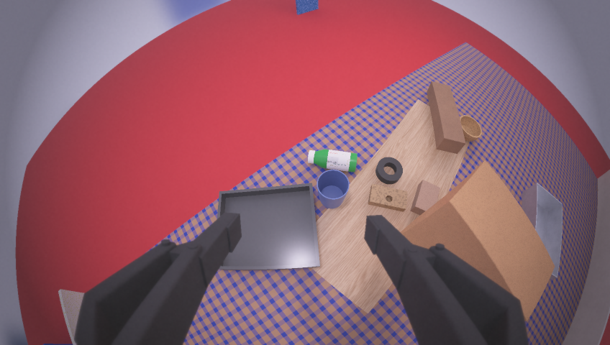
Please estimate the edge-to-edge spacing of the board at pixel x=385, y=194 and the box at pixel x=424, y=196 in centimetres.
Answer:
Roughly 1.6 centimeters.
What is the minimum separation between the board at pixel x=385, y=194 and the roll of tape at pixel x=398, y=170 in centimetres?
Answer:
Roughly 1.6 centimeters.
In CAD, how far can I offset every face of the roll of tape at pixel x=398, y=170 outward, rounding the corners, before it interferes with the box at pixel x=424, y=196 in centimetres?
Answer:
Roughly 4.8 centimeters.
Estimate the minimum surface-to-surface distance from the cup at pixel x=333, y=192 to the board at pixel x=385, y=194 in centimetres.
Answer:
Roughly 5.3 centimeters.
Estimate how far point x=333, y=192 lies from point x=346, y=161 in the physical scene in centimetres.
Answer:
Roughly 7.4 centimeters.
